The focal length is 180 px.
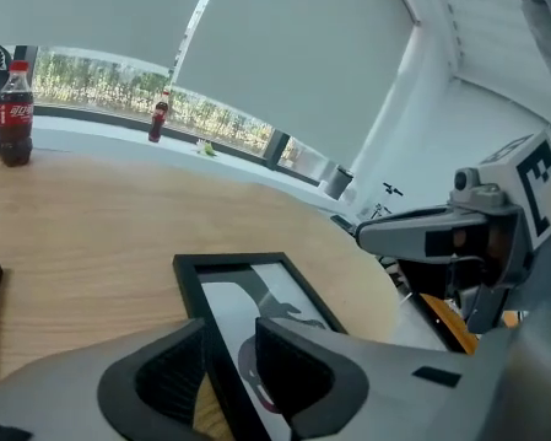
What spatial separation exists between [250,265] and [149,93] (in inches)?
47.44

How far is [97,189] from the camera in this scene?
17.9 cm

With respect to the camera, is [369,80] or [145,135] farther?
[369,80]

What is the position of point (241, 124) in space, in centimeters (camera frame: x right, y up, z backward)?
(-22.3, 69.6, -124.9)

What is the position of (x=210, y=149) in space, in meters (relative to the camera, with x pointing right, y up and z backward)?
(-0.361, 0.419, -0.992)

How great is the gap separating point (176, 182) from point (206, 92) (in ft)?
2.826

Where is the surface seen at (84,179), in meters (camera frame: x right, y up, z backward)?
(-0.272, 0.065, -0.178)

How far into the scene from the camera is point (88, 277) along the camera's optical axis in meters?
0.095

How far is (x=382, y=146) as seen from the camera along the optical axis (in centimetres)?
183.5

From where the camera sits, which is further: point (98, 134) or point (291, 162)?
point (291, 162)

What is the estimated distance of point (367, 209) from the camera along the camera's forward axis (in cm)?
237.1

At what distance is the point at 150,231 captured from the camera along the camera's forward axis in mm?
176

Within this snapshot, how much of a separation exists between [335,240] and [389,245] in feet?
1.153

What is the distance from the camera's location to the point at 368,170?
76.53 inches

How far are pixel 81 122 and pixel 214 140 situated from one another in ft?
2.703

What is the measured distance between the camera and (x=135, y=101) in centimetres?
78.1

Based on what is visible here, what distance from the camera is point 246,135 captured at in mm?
1325

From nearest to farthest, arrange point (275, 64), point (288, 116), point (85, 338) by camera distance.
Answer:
point (85, 338) < point (275, 64) < point (288, 116)

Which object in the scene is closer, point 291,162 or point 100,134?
point 100,134

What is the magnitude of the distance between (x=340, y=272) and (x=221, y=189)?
29.5 centimetres

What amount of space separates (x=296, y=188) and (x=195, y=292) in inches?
51.19

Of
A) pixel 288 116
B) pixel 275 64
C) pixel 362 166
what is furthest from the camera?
pixel 362 166

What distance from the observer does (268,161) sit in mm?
1481
